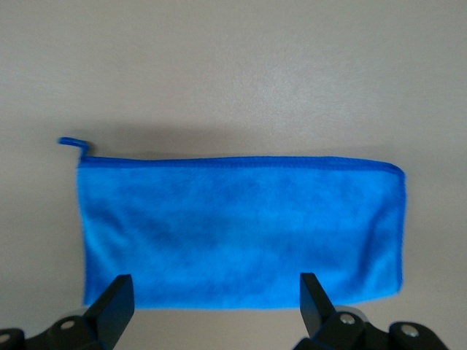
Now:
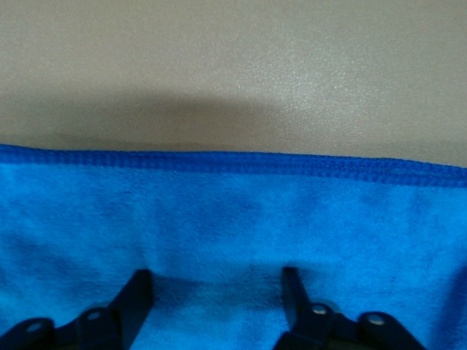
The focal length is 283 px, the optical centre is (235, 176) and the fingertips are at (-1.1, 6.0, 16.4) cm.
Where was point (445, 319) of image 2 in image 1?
[366, 245]
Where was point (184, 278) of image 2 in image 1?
[220, 229]
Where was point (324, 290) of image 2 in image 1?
[298, 231]
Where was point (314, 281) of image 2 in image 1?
[293, 227]
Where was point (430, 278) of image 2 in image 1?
[356, 222]
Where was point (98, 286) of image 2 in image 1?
[170, 234]
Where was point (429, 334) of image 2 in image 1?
[358, 254]
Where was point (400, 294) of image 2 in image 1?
[341, 232]
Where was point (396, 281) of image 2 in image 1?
[338, 224]
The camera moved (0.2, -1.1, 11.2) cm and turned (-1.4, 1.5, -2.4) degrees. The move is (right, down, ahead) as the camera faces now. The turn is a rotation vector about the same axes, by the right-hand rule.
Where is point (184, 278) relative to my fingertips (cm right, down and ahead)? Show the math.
Match in image 1: (220, 229)
Lens distortion: small
Corrected for the turn = (220, 229) rotated by (1.4, -1.5, 2.4) degrees = (211, 221)
Disparity in y = 221 - 278 = -57 px
Pixels from centre = 221 - 176 = 45 px
Depth = (focal length · move down - pixels from centre · move ahead) / disparity = (283 · (-1.1) - 45 · 11.2) / (-57) = (-311.3 - 504) / (-57) = -815.3 / (-57) = 14.3 cm
Right of the camera = (x - centre x) · depth / focal length = (184 - 235) · 14.3 / 283 = -2.6 cm
Down from the camera = (y - centre y) · depth / focal length = (278 - 176) · 14.3 / 283 = 5.2 cm
Offset = (right, down, depth) - fingertips = (-2.6, 5.2, 14.3) - (-1.1, 6.0, 16.4) = (-1.5, -0.8, -2.1) cm
Is that point where the fingertips would close? maybe
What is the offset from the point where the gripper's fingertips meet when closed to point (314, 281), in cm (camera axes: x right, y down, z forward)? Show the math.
Match in image 1: (293, 227)
Lens distortion: small
Corrected for the turn = (293, 227) rotated by (1.4, -1.5, 2.4) degrees = (283, 222)
Disparity in y = 222 - 281 = -59 px
Pixels from centre = 222 - 176 = 46 px
Depth = (focal length · move down - pixels from centre · move ahead) / disparity = (283 · (-1.1) - 46 · 11.2) / (-59) = (-311.3 - 515.2) / (-59) = -826.5 / (-59) = 14.0 cm
Right of the camera = (x - centre x) · depth / focal length = (314 - 235) · 14.0 / 283 = 3.9 cm
Down from the camera = (y - centre y) · depth / focal length = (281 - 176) · 14.0 / 283 = 5.2 cm
Offset = (right, down, depth) - fingertips = (3.9, 5.2, 14.0) - (-1.1, 6.0, 16.4) = (5.0, -0.8, -2.4) cm
Is that point where the fingertips would close? no
